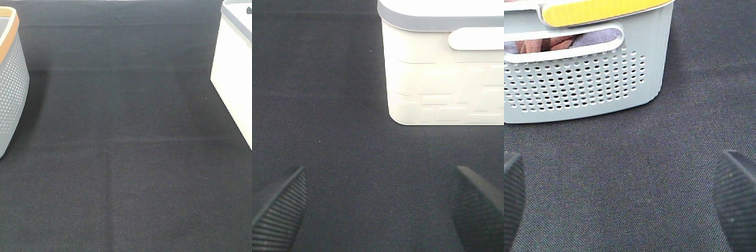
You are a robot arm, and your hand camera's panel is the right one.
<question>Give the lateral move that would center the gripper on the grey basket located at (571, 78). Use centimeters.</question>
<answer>4.8 left</answer>
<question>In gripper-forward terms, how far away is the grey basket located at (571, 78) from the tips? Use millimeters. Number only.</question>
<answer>250</answer>
